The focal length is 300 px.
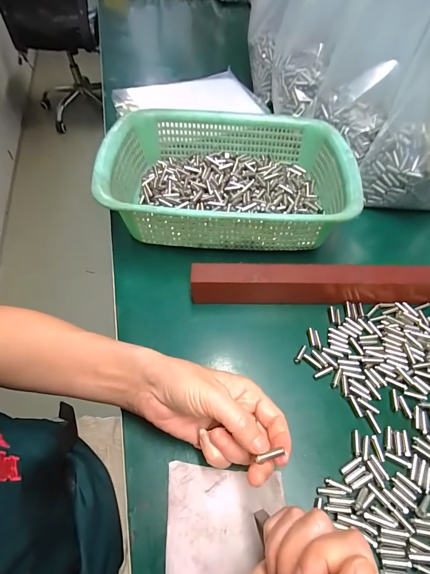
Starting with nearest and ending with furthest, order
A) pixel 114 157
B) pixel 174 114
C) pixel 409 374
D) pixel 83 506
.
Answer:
pixel 409 374
pixel 83 506
pixel 114 157
pixel 174 114

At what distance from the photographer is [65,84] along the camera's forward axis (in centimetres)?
218.1

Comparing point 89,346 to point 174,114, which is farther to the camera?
point 174,114

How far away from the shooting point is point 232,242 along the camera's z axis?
14.52 inches

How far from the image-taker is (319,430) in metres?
0.249

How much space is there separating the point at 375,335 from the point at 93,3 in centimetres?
218.0

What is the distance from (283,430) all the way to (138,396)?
114 millimetres

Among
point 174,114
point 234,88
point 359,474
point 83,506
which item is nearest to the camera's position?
point 359,474

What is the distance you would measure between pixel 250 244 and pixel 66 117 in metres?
2.238

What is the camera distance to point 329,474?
0.736 ft

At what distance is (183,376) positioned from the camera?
0.724ft

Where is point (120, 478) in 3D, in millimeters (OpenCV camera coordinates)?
(-118, 247, 373)

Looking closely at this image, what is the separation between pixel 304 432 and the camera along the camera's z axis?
0.249 meters

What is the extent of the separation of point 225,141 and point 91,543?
20.63 inches

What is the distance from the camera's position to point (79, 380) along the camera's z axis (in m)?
0.256

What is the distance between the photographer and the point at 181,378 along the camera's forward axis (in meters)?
0.220

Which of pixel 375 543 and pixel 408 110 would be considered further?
pixel 408 110

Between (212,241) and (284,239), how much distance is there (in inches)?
3.35

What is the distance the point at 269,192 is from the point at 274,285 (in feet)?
0.534

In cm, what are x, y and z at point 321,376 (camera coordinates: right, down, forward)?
(10.5, 8.9, 27.9)

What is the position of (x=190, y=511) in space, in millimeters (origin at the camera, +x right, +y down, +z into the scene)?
(-18, 172, 214)

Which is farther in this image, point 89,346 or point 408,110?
point 408,110

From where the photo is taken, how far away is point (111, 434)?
0.413m
